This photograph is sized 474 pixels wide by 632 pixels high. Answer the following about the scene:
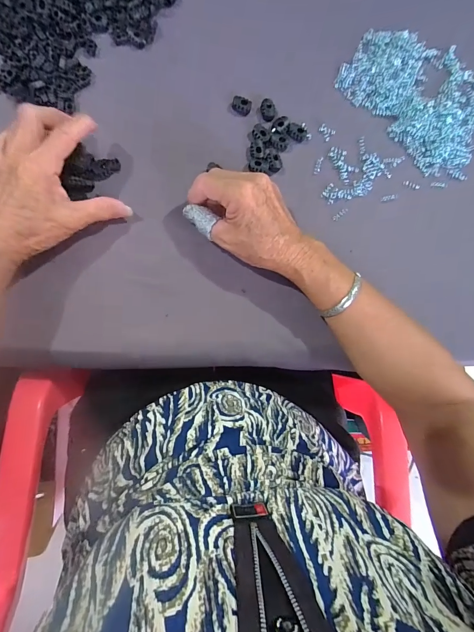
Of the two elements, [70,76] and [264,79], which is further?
[264,79]

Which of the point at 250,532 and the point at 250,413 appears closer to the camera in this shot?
the point at 250,532

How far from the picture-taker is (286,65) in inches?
15.17

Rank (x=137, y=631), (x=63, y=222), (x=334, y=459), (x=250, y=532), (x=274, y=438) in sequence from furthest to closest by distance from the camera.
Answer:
(x=334, y=459)
(x=274, y=438)
(x=63, y=222)
(x=250, y=532)
(x=137, y=631)

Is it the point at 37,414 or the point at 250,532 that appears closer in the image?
the point at 250,532

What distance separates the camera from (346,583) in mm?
191

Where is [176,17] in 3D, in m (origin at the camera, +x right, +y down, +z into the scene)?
(-0.070, -0.346, 0.368)

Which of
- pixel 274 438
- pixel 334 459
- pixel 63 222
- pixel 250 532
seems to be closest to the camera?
pixel 250 532

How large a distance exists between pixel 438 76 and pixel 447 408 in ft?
1.39

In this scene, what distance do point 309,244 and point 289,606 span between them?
0.27m

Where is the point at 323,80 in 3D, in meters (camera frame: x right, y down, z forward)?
(0.106, -0.288, 0.388)

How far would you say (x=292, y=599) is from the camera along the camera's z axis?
0.18 m

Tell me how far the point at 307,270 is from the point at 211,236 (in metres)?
0.10

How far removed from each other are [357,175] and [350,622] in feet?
1.30

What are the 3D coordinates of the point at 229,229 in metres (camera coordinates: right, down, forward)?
(-0.007, -0.082, 0.301)

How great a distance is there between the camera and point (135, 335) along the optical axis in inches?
13.79

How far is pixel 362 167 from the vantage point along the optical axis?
0.38 meters

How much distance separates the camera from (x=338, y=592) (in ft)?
0.61

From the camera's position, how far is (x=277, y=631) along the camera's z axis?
16.6 centimetres

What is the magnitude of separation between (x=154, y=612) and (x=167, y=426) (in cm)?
15.9

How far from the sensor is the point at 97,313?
334mm

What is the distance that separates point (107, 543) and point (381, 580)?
18.2 centimetres

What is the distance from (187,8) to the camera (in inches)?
14.52
